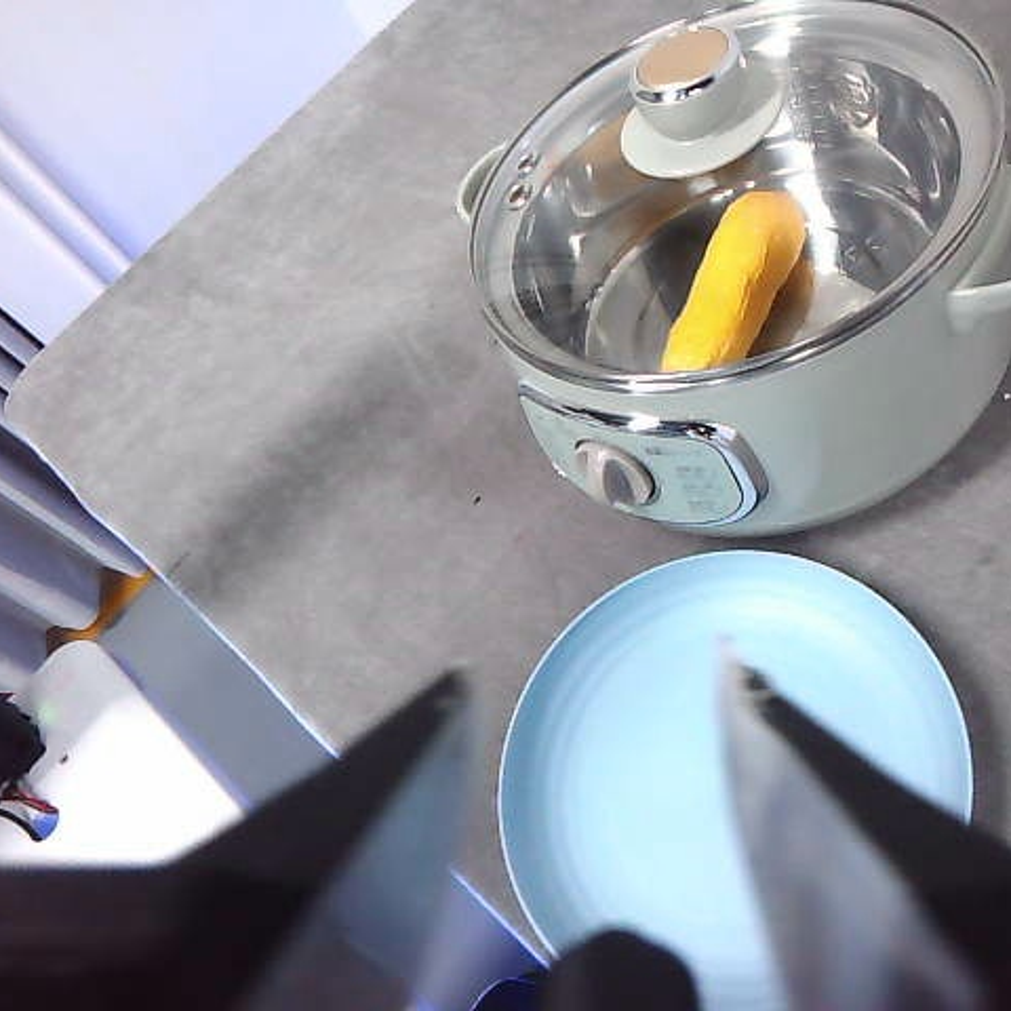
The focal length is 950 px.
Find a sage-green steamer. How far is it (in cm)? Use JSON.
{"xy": [839, 422], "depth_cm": 38.4}
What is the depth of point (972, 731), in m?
0.393
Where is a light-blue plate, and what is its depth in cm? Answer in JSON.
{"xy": [639, 738], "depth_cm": 43.7}
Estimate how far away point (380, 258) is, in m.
0.721
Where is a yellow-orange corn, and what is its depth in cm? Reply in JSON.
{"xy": [738, 281], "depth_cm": 45.7}
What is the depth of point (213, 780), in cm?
52.2
